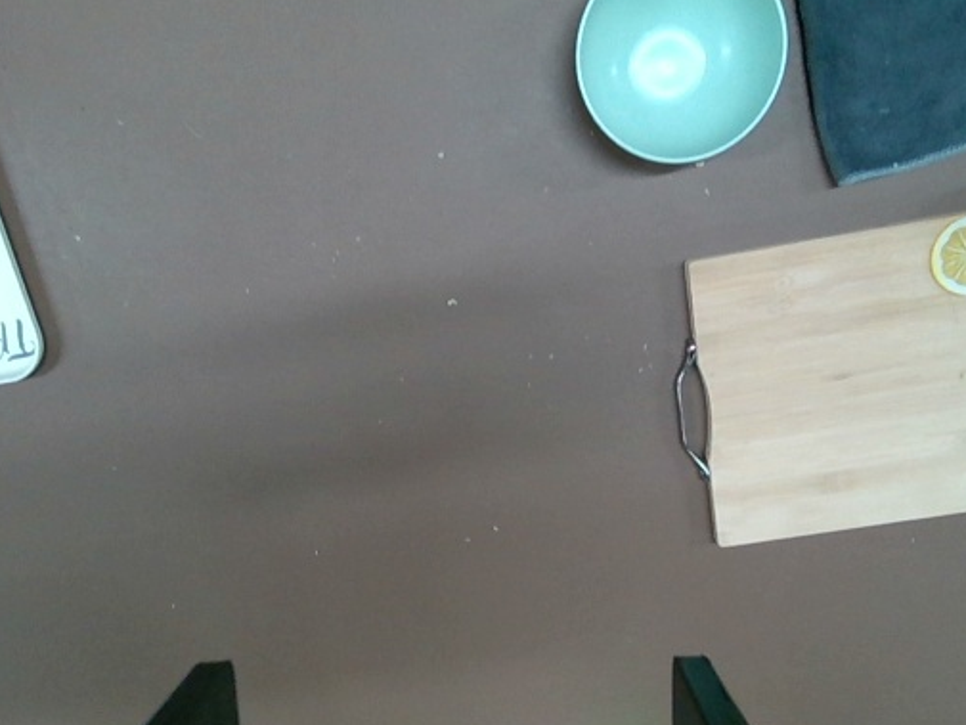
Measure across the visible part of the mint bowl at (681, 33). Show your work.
True size ≈ 13.4 cm
Opposite edges: (576, 51), (787, 51)
Size in pixels = 787 - 576 = 211 px
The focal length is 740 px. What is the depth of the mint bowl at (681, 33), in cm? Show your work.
Depth = focal length · true size / size in pixels = 740 · 13.4 / 211 = 47.0 cm
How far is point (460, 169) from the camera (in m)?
0.545
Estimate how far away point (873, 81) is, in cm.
51.2
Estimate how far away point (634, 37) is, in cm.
50.2
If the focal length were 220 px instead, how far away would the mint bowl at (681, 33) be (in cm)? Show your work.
Depth = focal length · true size / size in pixels = 220 · 13.4 / 211 = 14.0 cm
